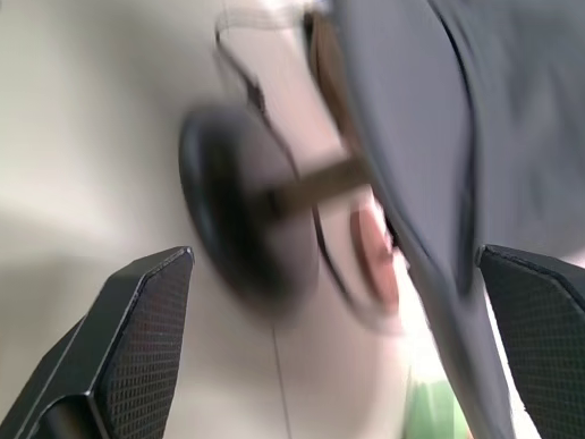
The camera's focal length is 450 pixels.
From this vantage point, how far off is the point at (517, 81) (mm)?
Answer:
191
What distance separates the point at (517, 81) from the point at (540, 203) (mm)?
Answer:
52
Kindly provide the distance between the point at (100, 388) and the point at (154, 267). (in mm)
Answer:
28
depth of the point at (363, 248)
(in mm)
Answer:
449
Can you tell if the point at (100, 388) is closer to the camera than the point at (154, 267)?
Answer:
yes
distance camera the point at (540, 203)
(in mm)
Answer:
184
